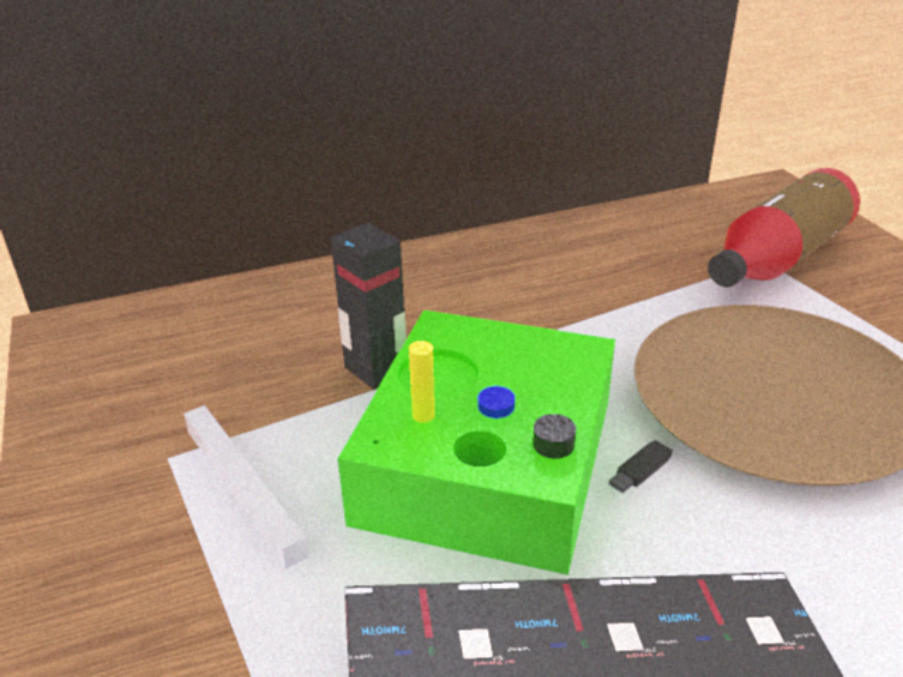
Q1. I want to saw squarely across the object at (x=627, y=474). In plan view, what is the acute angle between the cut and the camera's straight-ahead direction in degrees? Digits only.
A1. 44

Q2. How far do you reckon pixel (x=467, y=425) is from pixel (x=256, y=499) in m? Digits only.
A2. 0.14

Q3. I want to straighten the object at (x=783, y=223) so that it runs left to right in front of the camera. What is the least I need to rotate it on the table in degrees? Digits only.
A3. 44

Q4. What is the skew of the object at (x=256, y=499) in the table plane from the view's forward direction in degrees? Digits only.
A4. 35

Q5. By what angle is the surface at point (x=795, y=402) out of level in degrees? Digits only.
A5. 0

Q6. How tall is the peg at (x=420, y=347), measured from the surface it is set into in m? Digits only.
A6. 0.05

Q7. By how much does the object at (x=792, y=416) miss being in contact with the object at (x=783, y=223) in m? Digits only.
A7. 0.02

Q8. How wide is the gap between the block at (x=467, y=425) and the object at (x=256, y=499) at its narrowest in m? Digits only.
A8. 0.03

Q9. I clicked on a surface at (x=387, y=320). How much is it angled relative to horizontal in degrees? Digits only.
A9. 90

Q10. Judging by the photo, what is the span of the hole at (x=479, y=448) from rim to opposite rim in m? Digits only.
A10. 0.03

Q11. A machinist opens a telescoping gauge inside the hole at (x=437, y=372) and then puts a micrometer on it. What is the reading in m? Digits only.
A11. 0.05

